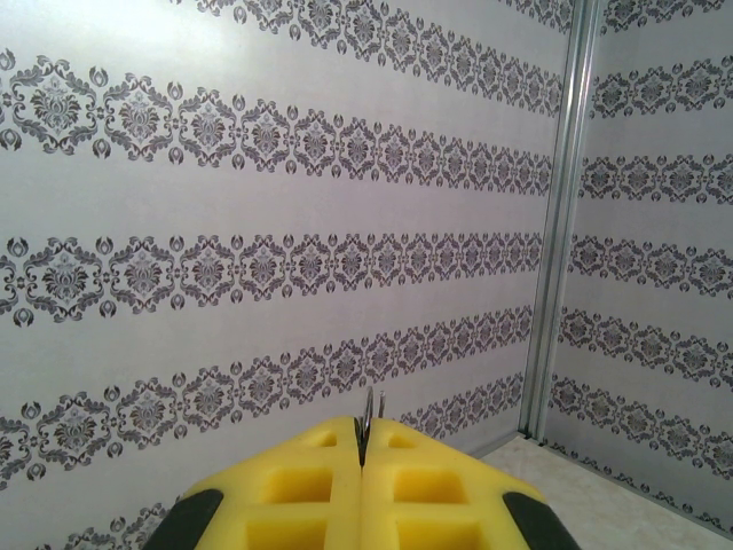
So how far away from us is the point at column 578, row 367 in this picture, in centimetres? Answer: Approximately 82.1 centimetres.
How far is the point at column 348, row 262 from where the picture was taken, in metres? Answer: Maybe 0.553 metres.
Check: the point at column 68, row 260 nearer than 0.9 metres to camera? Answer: yes
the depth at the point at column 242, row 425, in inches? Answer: Looks like 19.6 inches.
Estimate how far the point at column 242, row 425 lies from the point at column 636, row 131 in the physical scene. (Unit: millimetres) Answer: Approximately 736 millimetres.
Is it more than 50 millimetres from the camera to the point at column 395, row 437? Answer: yes
